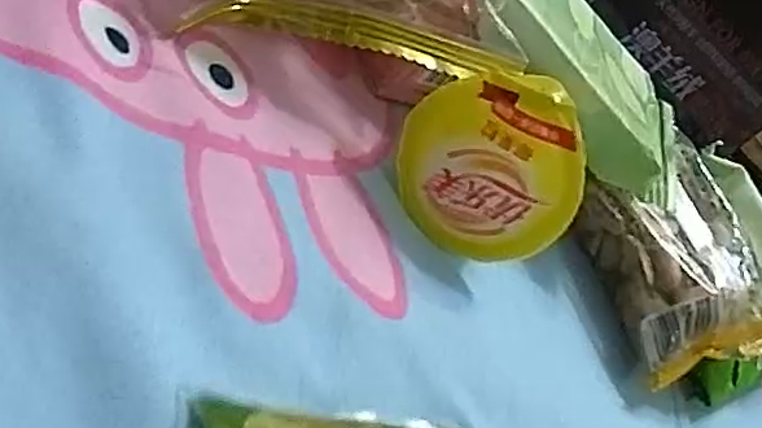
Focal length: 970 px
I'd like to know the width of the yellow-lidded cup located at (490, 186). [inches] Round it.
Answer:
2
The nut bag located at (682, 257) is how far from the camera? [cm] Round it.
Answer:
28
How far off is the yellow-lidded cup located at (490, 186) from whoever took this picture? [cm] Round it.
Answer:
24
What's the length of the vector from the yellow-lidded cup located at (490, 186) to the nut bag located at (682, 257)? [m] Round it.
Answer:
0.08
